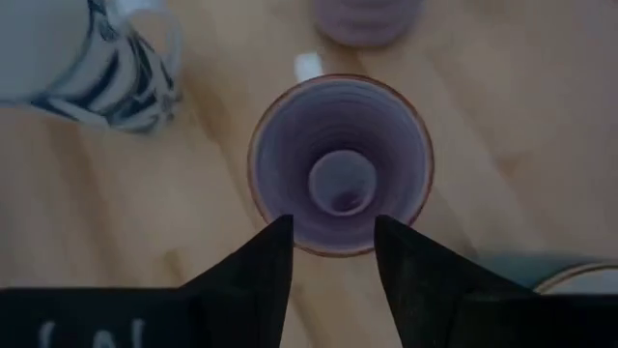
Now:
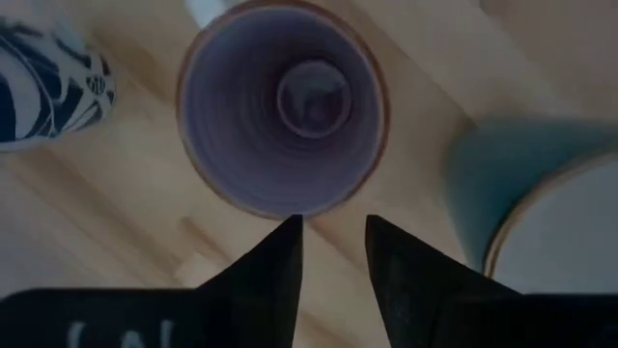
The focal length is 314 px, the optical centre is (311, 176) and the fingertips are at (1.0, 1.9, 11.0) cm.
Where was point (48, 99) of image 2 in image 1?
[133, 92]
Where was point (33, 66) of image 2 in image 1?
[140, 64]
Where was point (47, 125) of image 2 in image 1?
[118, 110]
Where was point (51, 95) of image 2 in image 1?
[137, 90]
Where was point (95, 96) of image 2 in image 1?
[160, 111]
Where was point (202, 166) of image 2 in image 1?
[257, 189]
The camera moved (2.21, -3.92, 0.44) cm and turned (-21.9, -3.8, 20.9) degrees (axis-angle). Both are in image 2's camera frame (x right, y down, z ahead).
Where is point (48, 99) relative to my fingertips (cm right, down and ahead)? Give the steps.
In image 1: (133, 92)
Lens distortion: small
Corrected for the turn = (133, 92) rotated by (21.9, 3.8, -20.9) degrees = (93, 32)
Shift in y = 32 - 99 = -67 px
Pixels from centre = 32 - 176 = -144 px
Depth = (focal length * move down - pixels from centre * move ahead) / shift = (314 * (-3.92) - (-144) * 0.44) / (-67) = (-1230.88 - (-63.36)) / (-67) = -1167.52 / (-67) = 17.4 cm
Right of the camera: about -14.7 cm
Down from the camera: about -4.4 cm
From the fingertips = (right, down, depth) - fingertips = (-14.7, -4.4, 17.4) - (1.0, 1.9, 11.0) = (-15.7, -6.3, 6.4) cm
Between the fingers? no
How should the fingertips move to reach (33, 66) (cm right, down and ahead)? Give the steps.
In image 1: (140, 64)
Lens distortion: small
Corrected for the turn = (140, 64) rotated by (21.9, 3.8, -20.9) degrees = (80, -5)
Shift in y = -5 - 66 = -71 px
Pixels from centre = -5 - 176 = -181 px
Depth = (focal length * move down - pixels from centre * move ahead) / shift = (314 * (-3.92) - (-181) * 0.44) / (-71) = (-1230.88 - (-79.64)) / (-71) = -1151.24 / (-71) = 16.2 cm
Right of the camera: about -14.5 cm
Down from the camera: about -5.8 cm
From the fingertips = (right, down, depth) - fingertips = (-14.5, -5.8, 16.2) - (1.0, 1.9, 11.0) = (-15.5, -7.7, 5.2) cm
Between the fingers? no
